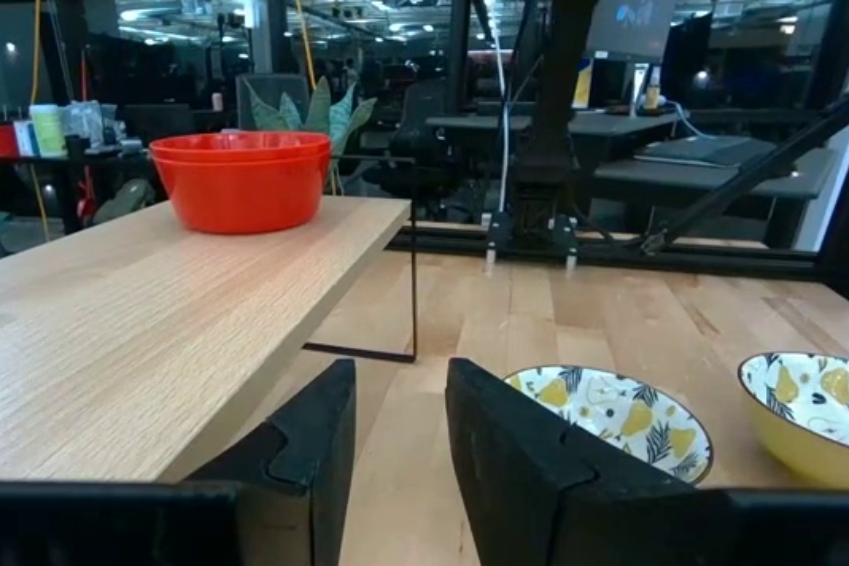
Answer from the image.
[request] Would you say the patterned bowl near x=619, y=407 is left or right of the gripper?
Options: left | right
[reply] right
[request] Tell the distance of the fingers tips to the red mini bowl near x=237, y=197.
Options: 116 millimetres | 56 millimetres | 241 millimetres
[reply] 241 millimetres
[request] After going 80 millimetres forward, am I still short of the patterned bowl near x=619, y=407?
Options: Yes | No
[reply] Yes
